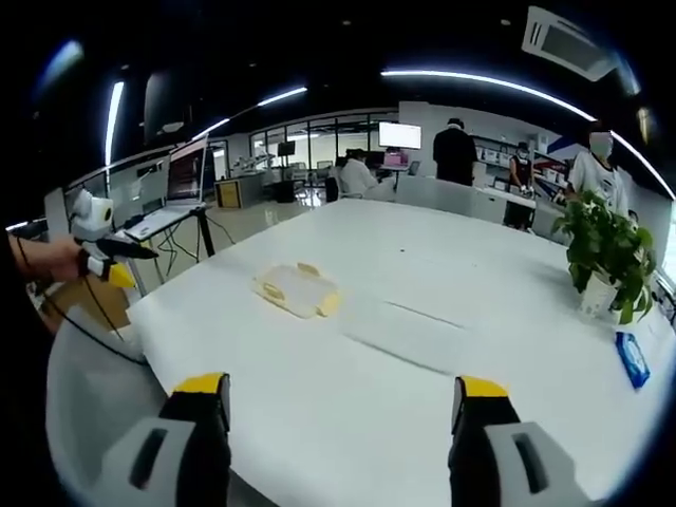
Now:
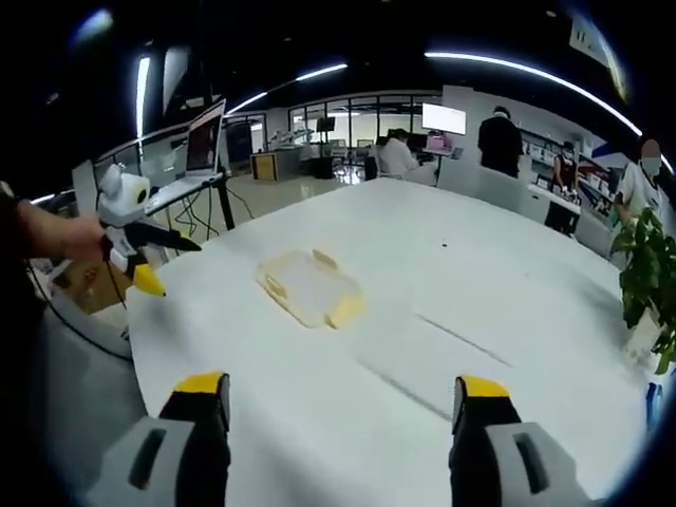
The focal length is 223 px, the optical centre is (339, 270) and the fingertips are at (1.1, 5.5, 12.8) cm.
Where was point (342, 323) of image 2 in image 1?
[330, 312]
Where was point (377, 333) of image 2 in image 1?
[358, 316]
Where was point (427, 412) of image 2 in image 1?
[409, 365]
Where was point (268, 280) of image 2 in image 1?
[266, 287]
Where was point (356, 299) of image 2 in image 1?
[337, 296]
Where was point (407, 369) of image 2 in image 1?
[388, 339]
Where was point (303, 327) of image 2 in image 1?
[299, 319]
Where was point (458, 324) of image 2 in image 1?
[426, 306]
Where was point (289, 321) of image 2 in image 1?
[286, 316]
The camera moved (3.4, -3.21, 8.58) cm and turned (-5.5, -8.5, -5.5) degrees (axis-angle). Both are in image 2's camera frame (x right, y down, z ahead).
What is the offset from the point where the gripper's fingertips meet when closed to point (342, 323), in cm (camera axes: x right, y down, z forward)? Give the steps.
Same point in image 1: (330, 312)
Lens distortion: small
Without the rotation = (330, 312) rotated by (5.5, 8.5, 5.5) degrees = (360, 291)
Parallax in y = 291 - 323 = -32 px
Pixels from centre = 291 - 270 = 21 px
Depth = (focal length × move down - pixels from centre × move ahead) / parallax = (223 × (-3.21) - 21 × 8.58) / (-32) = (-715.83 - 180.18) / (-32) = -896.01 / (-32) = 28.0 cm
Right of the camera = (x - centre x) × depth / focal length = (342 - 339) × 28.0 / 223 = 0.4 cm
Down from the camera = (y - centre y) × depth / focal length = (323 - 270) × 28.0 / 223 = 6.7 cm
Offset = (right, down, depth) - fingertips = (0.4, 6.7, 28.0) - (1.1, 5.5, 12.8) = (-0.7, 1.2, 15.2) cm
Is that point where the fingertips would close? no
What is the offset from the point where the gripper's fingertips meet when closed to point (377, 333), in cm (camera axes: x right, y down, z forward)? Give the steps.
Same point in image 1: (358, 316)
Lens distortion: small
Without the rotation = (358, 316) rotated by (5.5, 8.5, 5.5) degrees = (388, 298)
Parallax in y = 298 - 333 = -35 px
Pixels from centre = 298 - 270 = 28 px
Depth = (focal length × move down - pixels from centre × move ahead) / parallax = (223 × (-3.21) - 28 × 8.58) / (-35) = (-715.83 - 240.24) / (-35) = -956.07 / (-35) = 27.3 cm
Right of the camera ≈ 4.8 cm
Down from the camera ≈ 7.9 cm
Offset = (right, down, depth) - fingertips = (4.8, 7.9, 27.3) - (1.1, 5.5, 12.8) = (3.7, 2.4, 14.5) cm
Is that point where the fingertips would close? no
